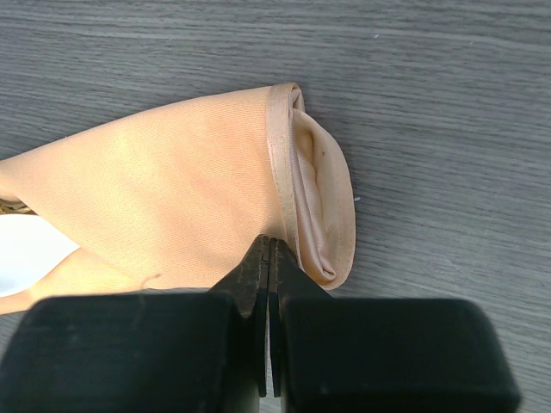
So is the cloth located at (172, 198) further from the camera than 7 centimetres, would you say? True or false? -> True
So is the surface at (211, 69) further from the camera than 20 centimetres, would you say? True or false? -> False
So is the surface at (511, 227) further from the camera than 20 centimetres, would you say? True or false? -> False
So is the surface at (267, 22) further from the camera than 20 centimetres, would you say? True or false? -> False
